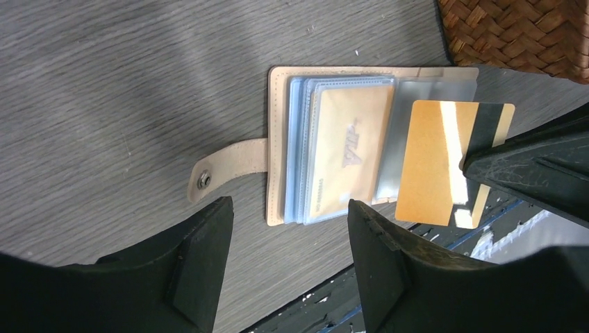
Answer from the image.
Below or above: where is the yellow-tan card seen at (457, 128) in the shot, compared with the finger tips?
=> above
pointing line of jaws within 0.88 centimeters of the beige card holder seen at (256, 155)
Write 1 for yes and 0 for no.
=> 0
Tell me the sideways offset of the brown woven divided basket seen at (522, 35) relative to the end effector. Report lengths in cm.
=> right by 12.0
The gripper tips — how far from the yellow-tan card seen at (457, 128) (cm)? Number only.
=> 11.0
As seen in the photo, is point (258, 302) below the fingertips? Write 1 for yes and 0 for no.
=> 1
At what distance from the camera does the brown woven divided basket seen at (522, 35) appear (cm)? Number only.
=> 15.2
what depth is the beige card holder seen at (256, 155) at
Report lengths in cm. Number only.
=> 17.8
